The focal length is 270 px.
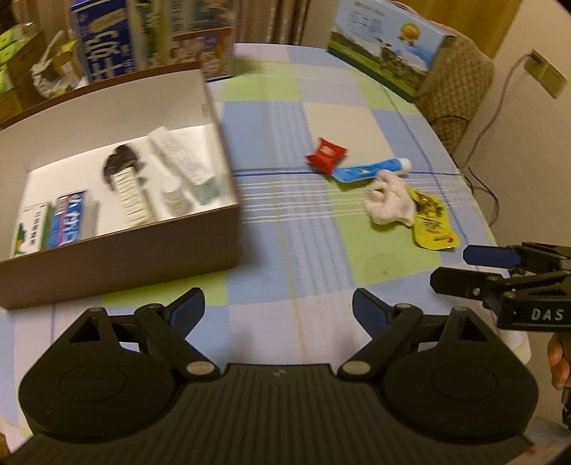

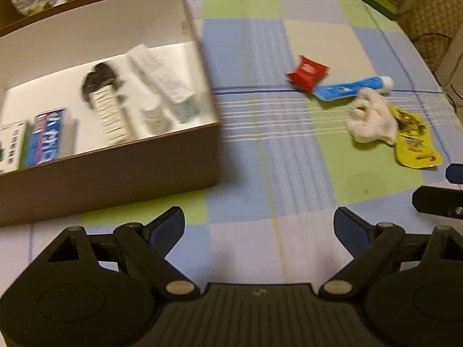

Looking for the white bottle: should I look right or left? Left.
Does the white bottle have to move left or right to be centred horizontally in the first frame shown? Right.
